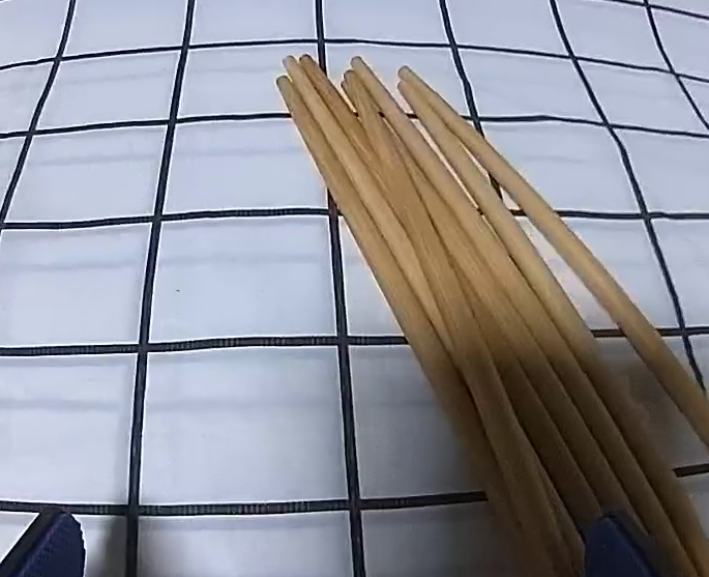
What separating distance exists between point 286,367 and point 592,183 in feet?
0.361

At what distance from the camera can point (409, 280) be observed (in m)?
0.156

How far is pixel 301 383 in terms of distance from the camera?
0.466ft

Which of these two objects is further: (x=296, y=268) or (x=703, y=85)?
(x=703, y=85)

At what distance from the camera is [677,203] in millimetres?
183

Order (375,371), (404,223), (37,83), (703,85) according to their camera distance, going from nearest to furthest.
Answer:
(375,371), (404,223), (37,83), (703,85)

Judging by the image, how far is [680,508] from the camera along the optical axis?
128 millimetres

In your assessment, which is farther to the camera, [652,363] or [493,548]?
[652,363]

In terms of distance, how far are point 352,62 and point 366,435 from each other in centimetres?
12.5

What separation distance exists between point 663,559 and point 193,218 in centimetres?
13.7

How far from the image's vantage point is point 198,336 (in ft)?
0.482

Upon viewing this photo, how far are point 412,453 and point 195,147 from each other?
0.108 meters

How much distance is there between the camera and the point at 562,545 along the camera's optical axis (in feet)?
0.399

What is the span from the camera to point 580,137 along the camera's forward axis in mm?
195

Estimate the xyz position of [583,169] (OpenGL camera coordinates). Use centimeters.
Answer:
(7.1, 3.8, -18.8)

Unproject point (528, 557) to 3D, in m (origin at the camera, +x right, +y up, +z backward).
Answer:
(0.037, -0.056, -0.122)

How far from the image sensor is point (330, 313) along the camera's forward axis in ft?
0.500

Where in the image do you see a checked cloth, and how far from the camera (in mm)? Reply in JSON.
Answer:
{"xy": [127, 287], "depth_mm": 153}
